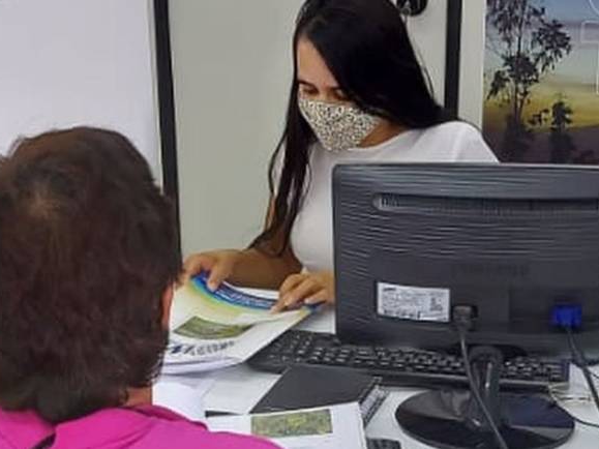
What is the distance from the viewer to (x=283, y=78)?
2961mm

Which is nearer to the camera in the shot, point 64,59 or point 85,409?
point 85,409

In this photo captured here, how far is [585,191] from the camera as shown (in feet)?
4.37

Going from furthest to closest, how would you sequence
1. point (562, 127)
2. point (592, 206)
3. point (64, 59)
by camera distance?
1. point (562, 127)
2. point (64, 59)
3. point (592, 206)

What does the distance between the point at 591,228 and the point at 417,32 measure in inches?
60.9

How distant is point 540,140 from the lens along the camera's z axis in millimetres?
2755

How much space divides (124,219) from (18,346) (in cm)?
15

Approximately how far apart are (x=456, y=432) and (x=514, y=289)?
22 cm

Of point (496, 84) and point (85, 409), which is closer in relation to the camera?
point (85, 409)

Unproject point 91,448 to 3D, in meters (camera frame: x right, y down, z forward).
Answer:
(-0.18, 0.20, 0.91)

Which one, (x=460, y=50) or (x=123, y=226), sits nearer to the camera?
(x=123, y=226)

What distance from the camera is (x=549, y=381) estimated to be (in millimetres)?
1549

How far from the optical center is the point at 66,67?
62.9 inches

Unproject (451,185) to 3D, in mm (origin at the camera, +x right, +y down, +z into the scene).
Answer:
(198, -51, 1356)

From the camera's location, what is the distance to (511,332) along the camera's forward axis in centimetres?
140

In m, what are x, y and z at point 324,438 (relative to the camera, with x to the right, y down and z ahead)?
(0.03, 0.28, 1.36)

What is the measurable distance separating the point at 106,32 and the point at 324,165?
64 cm

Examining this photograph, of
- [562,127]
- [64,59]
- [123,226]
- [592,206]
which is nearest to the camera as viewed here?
[123,226]

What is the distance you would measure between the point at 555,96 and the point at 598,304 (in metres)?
1.42

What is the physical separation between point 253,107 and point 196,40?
0.84 feet

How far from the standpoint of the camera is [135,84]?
5.96ft

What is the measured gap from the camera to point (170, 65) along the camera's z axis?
3.06 meters

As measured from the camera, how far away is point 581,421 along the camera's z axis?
1461mm
